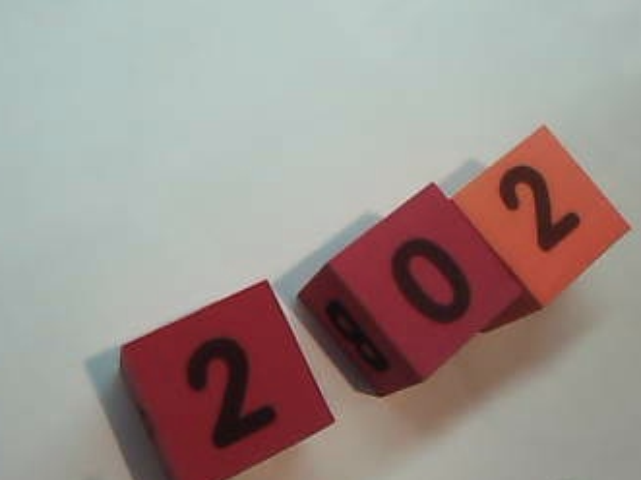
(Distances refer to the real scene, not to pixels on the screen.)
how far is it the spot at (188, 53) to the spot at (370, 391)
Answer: 15.5 centimeters
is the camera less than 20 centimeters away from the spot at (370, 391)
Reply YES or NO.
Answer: NO
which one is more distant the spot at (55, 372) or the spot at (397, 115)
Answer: The spot at (397, 115)
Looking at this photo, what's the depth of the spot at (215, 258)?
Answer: 33.9 centimeters
